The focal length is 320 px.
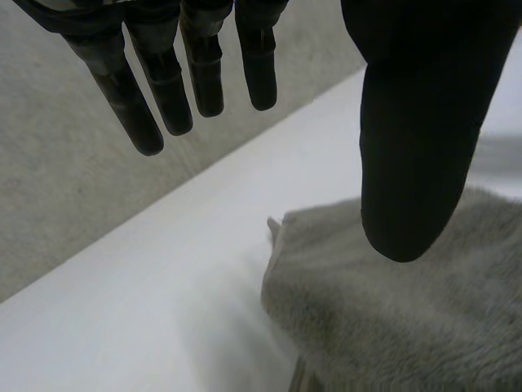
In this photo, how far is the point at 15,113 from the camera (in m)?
0.547

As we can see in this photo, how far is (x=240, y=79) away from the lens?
0.737 meters

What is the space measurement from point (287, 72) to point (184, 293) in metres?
0.609

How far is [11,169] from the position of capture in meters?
0.561

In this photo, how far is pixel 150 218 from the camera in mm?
635

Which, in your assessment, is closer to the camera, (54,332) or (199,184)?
(54,332)

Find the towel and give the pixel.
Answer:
(408, 318)

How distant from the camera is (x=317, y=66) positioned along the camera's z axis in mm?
835

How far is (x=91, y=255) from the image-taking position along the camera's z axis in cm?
60.3

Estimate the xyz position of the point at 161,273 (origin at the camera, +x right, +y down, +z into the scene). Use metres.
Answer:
(-0.141, 0.106, 0.451)

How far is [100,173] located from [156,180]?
11.2 cm

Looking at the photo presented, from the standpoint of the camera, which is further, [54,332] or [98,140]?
[98,140]

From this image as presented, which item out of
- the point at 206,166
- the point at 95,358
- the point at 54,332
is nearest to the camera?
the point at 95,358

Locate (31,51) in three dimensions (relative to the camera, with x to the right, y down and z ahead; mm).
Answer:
(-391, -251, 539)

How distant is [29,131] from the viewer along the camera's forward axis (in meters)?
0.561

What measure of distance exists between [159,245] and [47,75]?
363 mm

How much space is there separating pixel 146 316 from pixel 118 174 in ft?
1.170

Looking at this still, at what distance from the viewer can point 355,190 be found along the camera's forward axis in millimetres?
436
